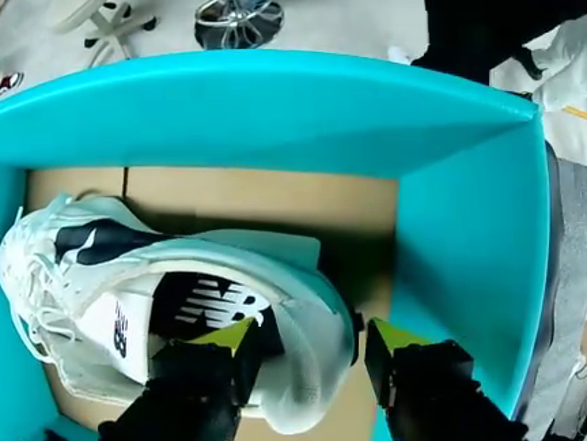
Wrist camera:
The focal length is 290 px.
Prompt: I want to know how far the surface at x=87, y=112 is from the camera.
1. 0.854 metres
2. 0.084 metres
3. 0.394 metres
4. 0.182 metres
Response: 2.

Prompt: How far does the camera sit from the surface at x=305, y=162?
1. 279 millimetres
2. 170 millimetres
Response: 2.

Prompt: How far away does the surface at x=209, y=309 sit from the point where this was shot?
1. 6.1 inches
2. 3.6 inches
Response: 1.

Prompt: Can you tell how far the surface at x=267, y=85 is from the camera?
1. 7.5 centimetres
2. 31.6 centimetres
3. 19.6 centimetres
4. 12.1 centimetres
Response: 1.

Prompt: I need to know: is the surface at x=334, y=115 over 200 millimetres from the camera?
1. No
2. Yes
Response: 1.

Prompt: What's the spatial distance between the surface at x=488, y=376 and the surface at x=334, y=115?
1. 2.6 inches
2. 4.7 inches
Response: 2.

